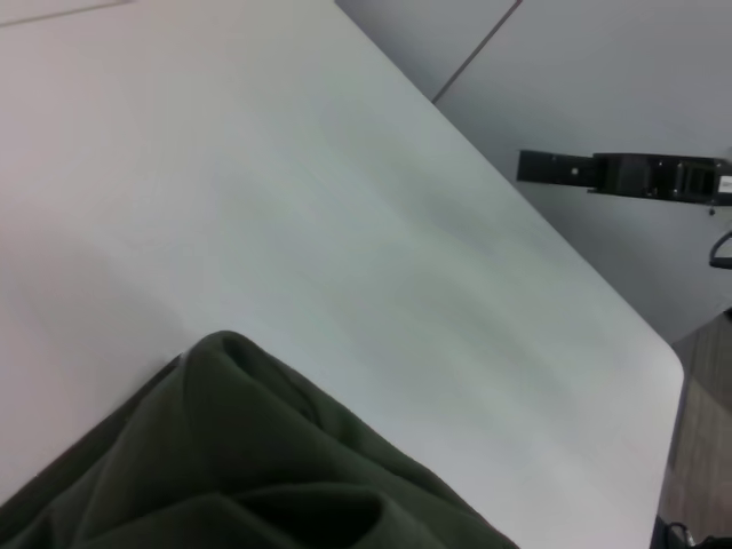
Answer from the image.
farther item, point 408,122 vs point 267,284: point 408,122
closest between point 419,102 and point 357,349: point 357,349
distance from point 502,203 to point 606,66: 16.4 centimeters
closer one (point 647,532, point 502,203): point 647,532
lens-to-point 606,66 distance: 68.9 centimeters
